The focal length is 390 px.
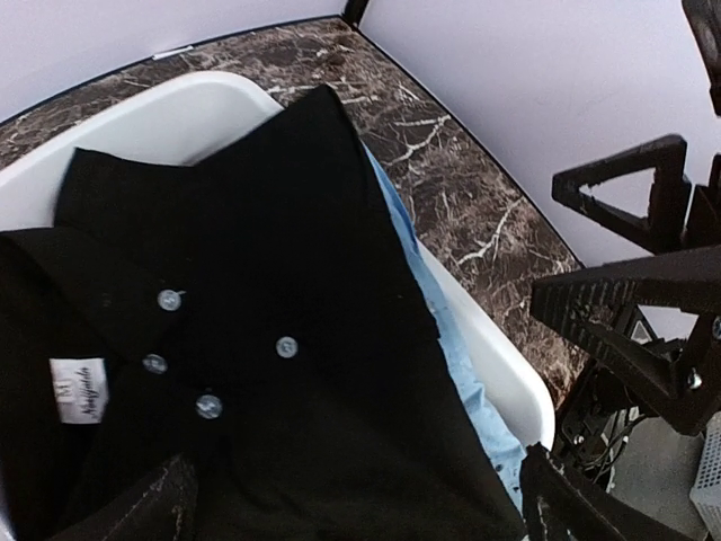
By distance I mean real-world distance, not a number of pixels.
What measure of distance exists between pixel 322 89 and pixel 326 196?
64mm

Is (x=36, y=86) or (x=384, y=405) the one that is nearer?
(x=384, y=405)

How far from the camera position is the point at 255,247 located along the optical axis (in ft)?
0.70

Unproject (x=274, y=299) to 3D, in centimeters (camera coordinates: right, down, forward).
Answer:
(-4.2, 1.5, 20.9)

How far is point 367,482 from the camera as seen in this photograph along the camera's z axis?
17.3cm

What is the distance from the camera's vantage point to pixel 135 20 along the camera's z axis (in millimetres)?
397

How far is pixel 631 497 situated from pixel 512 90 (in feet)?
2.12

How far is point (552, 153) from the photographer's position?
0.55 metres

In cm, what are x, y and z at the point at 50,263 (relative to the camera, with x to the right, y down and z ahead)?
(-14.1, -0.4, 14.4)

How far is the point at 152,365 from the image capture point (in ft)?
0.54

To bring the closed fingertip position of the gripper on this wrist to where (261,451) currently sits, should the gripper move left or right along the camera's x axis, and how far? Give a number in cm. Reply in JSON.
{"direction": "left", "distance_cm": 4.7}

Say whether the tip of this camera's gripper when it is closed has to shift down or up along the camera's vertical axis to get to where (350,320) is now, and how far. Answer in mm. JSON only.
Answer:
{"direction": "up", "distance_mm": 30}

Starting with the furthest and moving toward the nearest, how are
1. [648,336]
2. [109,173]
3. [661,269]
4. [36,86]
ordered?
[648,336]
[36,86]
[109,173]
[661,269]

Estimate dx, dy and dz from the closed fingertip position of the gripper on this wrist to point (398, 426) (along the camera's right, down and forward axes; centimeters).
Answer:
(2.1, 2.1, 8.6)

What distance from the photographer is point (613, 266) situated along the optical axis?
0.325 ft

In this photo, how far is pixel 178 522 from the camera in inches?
3.12

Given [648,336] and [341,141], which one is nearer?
[341,141]

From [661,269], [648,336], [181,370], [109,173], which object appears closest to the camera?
[661,269]

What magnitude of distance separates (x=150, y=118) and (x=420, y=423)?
247 millimetres

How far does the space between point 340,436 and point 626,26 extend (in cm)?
58.5

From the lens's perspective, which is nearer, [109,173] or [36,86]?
[109,173]

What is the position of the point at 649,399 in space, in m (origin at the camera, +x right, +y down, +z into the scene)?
(0.098, 0.042, 0.096)

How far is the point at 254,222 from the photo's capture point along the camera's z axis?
216mm

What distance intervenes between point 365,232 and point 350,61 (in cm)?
49.4

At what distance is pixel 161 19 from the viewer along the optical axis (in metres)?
0.43

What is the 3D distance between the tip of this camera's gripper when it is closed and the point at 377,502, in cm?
9.6

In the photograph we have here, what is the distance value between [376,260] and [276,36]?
20.91 inches
